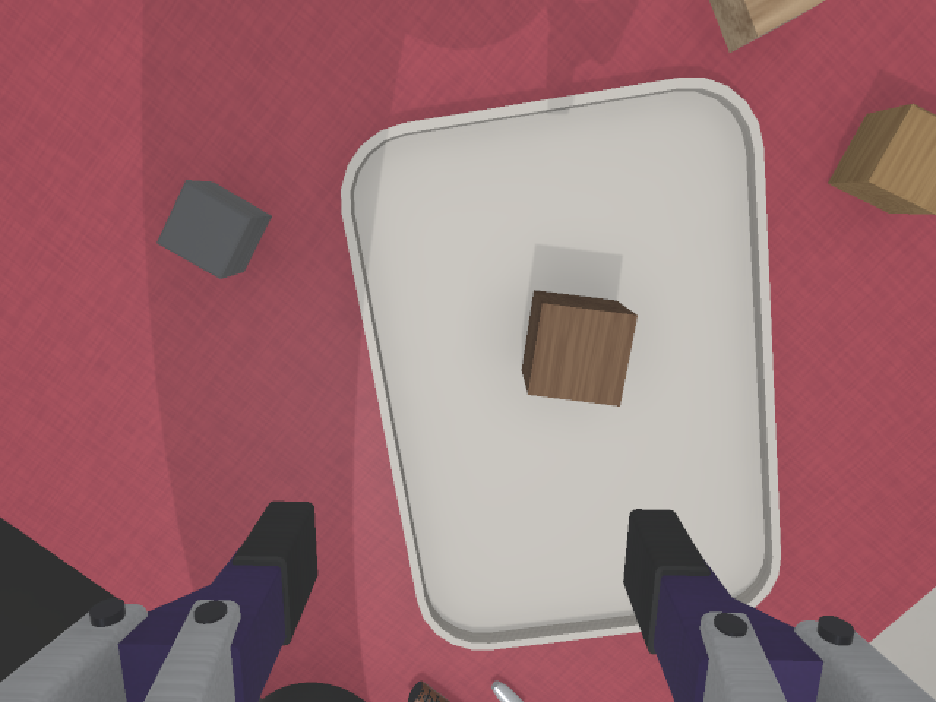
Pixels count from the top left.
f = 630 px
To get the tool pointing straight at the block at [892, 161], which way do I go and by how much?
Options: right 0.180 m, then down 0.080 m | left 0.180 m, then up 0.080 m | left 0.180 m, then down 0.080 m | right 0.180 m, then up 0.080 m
right 0.180 m, then up 0.080 m
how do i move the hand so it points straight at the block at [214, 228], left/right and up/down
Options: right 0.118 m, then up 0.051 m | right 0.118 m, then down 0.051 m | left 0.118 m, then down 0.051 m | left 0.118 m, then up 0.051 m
left 0.118 m, then up 0.051 m
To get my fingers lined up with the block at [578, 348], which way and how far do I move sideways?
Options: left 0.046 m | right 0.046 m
right 0.046 m
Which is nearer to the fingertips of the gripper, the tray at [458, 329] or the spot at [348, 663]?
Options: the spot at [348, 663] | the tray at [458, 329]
the tray at [458, 329]
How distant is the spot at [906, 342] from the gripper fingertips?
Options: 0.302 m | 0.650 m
0.302 m
